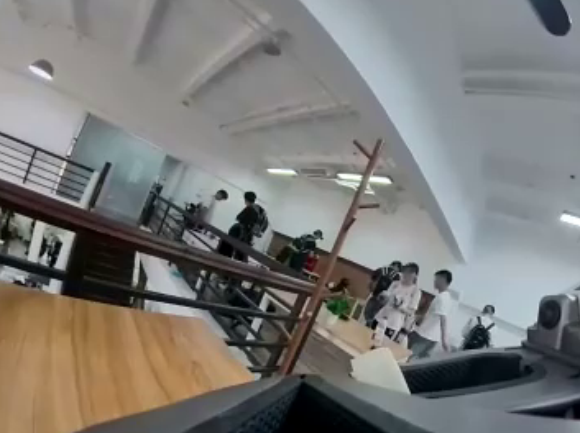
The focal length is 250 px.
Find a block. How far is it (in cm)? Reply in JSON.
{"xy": [382, 368], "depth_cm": 11.1}
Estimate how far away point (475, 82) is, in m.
1.844
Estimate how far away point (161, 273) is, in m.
3.203
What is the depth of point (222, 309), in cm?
109.2
